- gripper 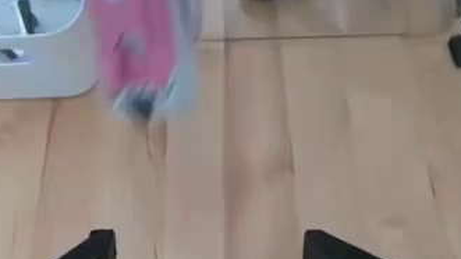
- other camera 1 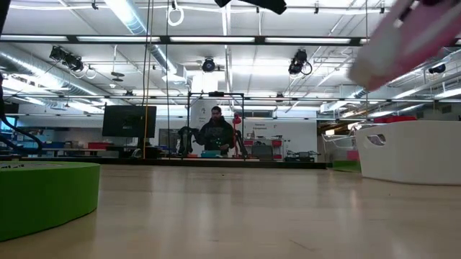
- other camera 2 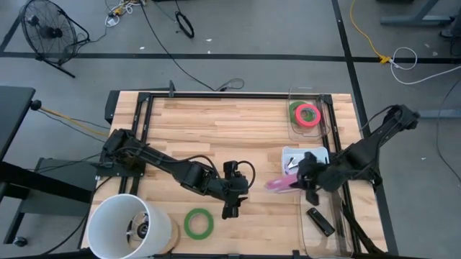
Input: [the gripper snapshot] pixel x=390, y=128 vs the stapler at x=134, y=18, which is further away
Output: pixel x=390, y=128
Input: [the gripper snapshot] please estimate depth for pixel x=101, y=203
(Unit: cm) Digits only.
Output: 31.0
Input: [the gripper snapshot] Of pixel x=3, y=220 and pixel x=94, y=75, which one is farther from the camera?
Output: pixel x=94, y=75
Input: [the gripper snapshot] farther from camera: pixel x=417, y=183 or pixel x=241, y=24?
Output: pixel x=241, y=24
